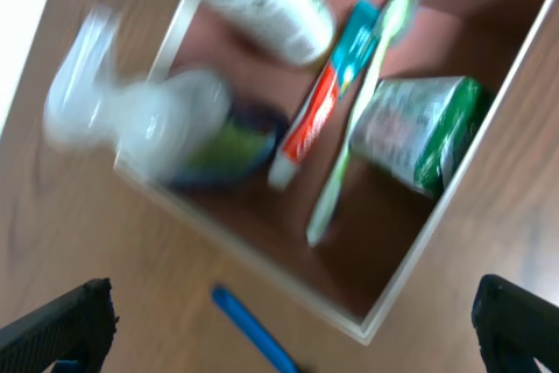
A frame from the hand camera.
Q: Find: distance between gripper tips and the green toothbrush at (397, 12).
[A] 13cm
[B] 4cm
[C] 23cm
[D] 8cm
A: [C] 23cm
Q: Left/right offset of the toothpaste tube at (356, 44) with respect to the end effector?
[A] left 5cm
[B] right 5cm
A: [B] right 5cm
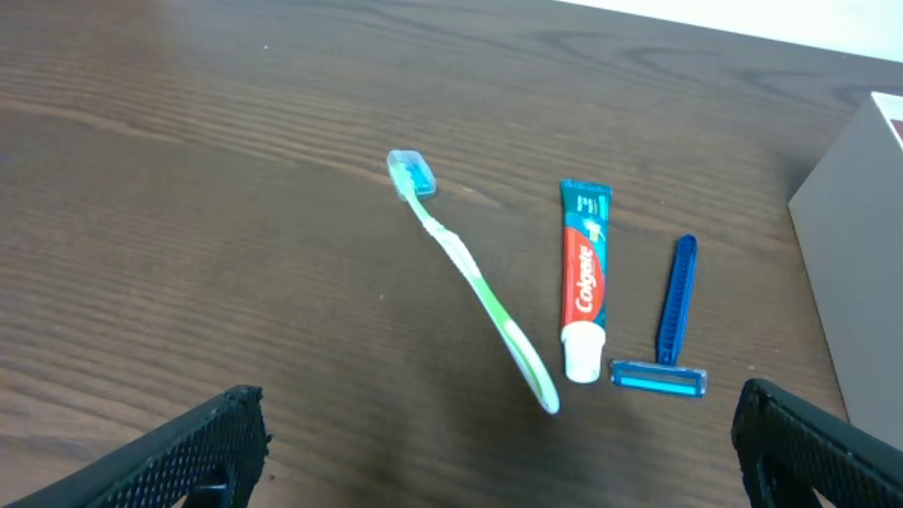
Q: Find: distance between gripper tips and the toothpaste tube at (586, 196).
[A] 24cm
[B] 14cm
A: [A] 24cm
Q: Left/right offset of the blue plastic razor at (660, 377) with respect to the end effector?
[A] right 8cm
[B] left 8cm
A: [A] right 8cm
